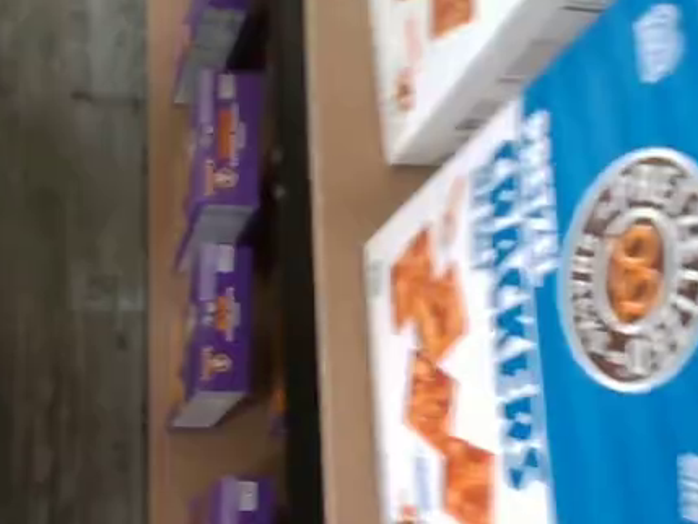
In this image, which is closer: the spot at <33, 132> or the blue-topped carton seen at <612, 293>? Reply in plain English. I'd say the blue-topped carton seen at <612, 293>.
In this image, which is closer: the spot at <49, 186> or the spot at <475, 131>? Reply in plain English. I'd say the spot at <475, 131>.
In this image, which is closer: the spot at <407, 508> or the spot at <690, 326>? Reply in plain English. I'd say the spot at <690, 326>.
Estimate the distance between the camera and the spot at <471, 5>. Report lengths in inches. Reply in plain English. Roughly 13.9 inches.
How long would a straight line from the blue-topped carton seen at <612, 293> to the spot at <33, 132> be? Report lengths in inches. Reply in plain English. Best guess: 40.9 inches.
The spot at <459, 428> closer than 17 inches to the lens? Yep
